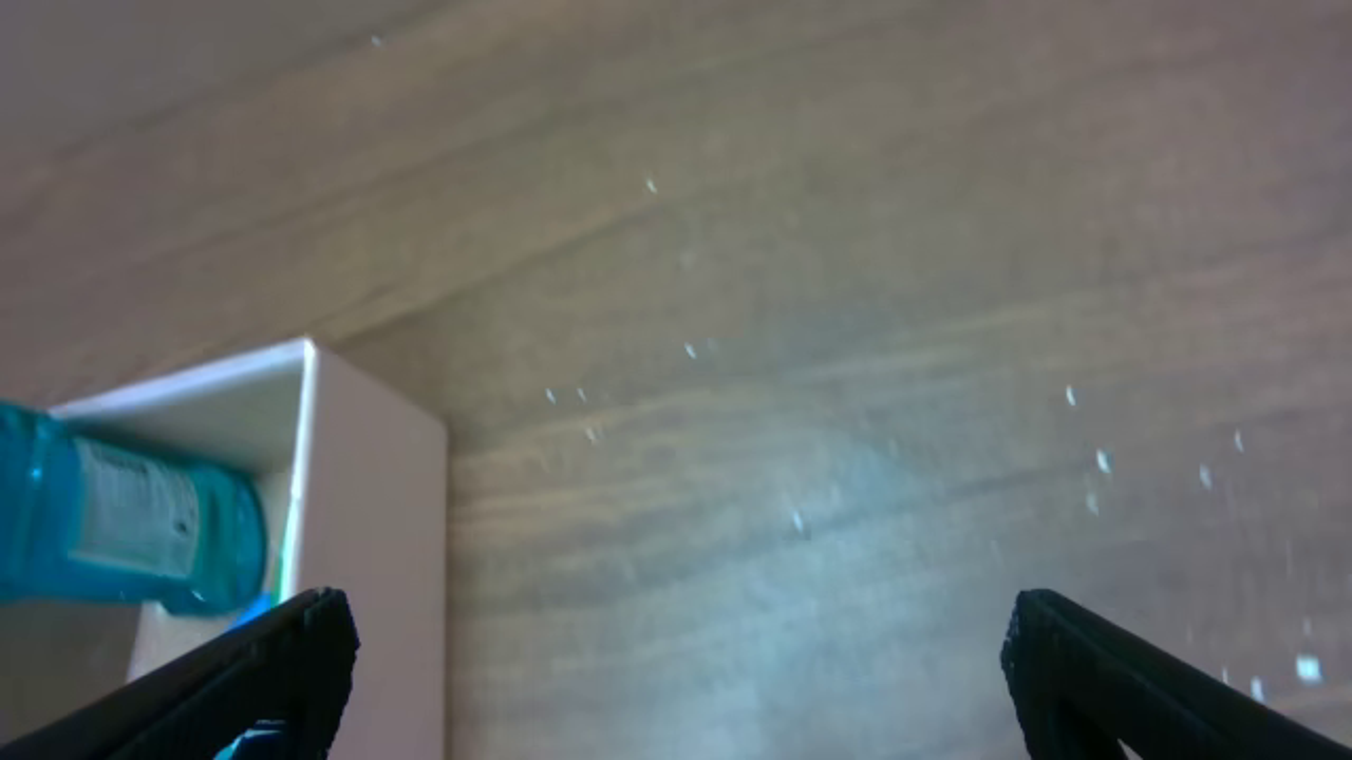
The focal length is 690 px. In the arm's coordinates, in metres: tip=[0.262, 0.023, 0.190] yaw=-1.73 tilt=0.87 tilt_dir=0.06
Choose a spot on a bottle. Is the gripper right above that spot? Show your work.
Bottle: pixel (129, 524)
Where the gripper would land: (794, 663)
Offset right in the picture ≈ -0.277 m
Offset up in the picture ≈ 0.053 m
Picture right, in the arm's axes = (cos(yaw), sin(yaw)) = (cos(-1.73), sin(-1.73)) = (-0.159, -0.987)
Picture up, in the arm's axes = (-sin(yaw), cos(yaw)) = (0.987, -0.159)
Move = offset right × picture right + offset up × picture up = -0.277 × (-0.159, -0.987) + 0.053 × (0.987, -0.159) = (0.096, 0.265) m
Goal = tip + move = (0.262, 0.023) + (0.096, 0.265) = (0.358, 0.288) m
Length of the move = √(0.096² + 0.265²) = 0.282 m
Lined up (within 0.02 m)? 0.282 ≥ 0.02, so no
